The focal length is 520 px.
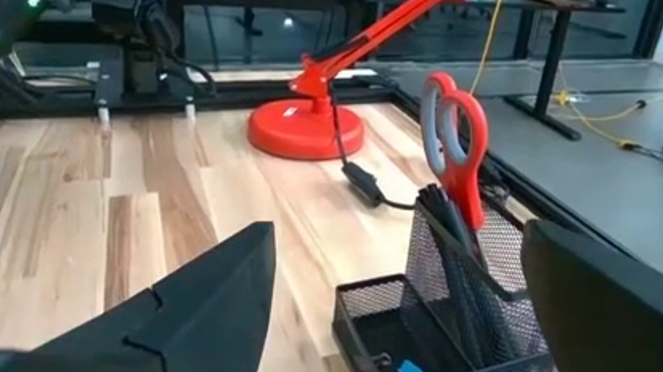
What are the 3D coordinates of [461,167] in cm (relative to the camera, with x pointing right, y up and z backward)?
(8.7, 1.3, -34.2)

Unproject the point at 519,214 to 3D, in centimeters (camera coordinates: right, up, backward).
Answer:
(19.7, -2.9, -53.5)

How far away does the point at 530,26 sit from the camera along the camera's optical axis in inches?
178.06

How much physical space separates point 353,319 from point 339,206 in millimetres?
167

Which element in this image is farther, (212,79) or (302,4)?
(302,4)

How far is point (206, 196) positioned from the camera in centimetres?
52.5

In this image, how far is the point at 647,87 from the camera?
14.176 feet

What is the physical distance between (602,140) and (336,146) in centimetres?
303.1

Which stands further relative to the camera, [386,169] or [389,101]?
[389,101]

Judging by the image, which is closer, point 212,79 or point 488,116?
point 212,79

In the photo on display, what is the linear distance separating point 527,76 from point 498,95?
27.39 inches

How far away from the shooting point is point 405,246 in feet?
1.56

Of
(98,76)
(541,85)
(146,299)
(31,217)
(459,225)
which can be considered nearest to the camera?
(146,299)

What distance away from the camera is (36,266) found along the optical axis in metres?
0.41

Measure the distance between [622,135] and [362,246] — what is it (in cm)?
331.1

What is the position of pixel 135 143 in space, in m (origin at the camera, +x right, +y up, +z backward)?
(-0.228, 0.051, -0.618)

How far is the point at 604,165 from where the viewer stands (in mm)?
2784

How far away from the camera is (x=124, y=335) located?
0.06 metres

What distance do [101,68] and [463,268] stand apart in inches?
25.82

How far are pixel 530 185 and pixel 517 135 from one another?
2674 mm

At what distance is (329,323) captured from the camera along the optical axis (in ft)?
1.25

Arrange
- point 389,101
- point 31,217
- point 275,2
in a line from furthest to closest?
point 275,2 > point 389,101 > point 31,217

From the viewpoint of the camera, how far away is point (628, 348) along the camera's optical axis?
0.233 feet
